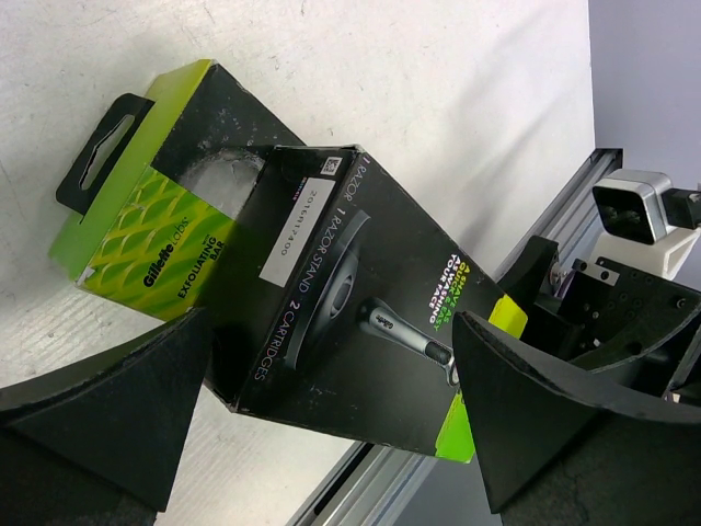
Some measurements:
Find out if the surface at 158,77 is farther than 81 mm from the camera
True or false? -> True
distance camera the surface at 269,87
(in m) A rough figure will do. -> About 0.24 m from the camera.
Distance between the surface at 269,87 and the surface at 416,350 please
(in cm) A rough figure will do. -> approx 16 cm
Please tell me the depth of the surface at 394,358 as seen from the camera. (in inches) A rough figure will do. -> About 7 in from the camera.
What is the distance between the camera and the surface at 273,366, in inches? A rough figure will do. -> Its depth is about 5 in.
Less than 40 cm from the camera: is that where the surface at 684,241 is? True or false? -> True
